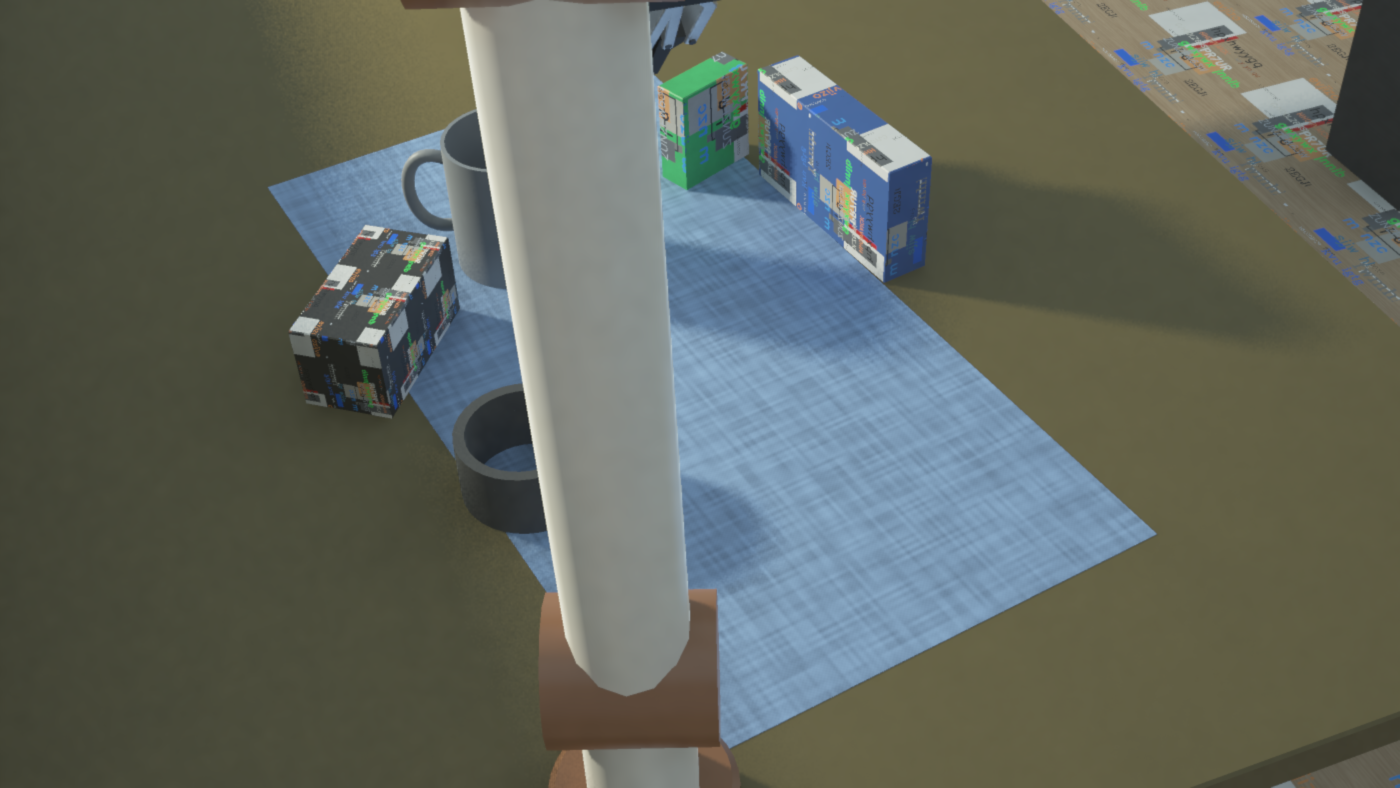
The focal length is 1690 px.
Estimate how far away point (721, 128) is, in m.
1.348
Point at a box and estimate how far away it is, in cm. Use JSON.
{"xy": [375, 321], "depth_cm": 113.9}
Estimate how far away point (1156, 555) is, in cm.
104.7
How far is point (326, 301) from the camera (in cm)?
115.7
